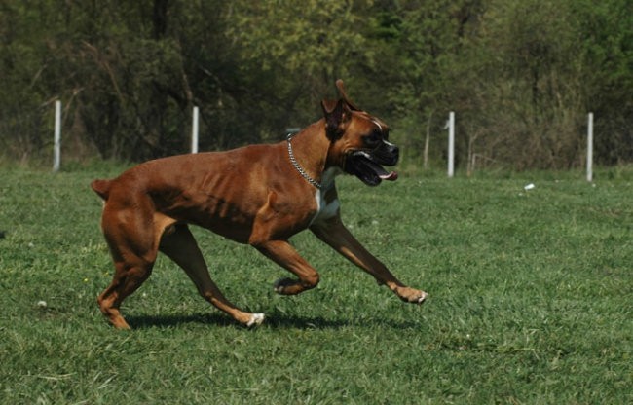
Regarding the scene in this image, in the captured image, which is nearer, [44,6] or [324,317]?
[324,317]

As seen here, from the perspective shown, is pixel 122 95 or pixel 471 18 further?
pixel 471 18

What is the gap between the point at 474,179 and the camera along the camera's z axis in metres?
22.5

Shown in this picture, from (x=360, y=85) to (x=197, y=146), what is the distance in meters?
16.7

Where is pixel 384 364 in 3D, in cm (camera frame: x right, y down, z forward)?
(35, 83, 566)

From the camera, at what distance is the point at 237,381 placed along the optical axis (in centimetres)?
528

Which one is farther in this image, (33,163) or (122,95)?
(122,95)

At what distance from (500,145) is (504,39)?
6.55 metres

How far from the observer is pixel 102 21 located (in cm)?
3120

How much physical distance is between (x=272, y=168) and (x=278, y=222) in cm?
35

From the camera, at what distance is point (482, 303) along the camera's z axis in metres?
7.31

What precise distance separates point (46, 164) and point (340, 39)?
1564 cm

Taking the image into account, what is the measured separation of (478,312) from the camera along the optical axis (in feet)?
23.1

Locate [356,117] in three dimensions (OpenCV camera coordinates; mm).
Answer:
(245, -517, 6676)

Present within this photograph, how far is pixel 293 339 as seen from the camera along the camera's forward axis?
20.8 feet

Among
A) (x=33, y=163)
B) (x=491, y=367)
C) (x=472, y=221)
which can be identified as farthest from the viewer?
(x=33, y=163)

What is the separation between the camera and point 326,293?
789cm

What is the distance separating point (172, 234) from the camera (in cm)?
699

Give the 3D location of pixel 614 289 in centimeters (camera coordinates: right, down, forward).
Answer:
(223, 65, 823)

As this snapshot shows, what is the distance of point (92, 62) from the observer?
30.0m

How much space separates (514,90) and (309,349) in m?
23.7

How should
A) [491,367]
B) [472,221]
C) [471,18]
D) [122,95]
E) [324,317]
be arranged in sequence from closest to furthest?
1. [491,367]
2. [324,317]
3. [472,221]
4. [122,95]
5. [471,18]

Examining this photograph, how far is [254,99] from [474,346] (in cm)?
2870
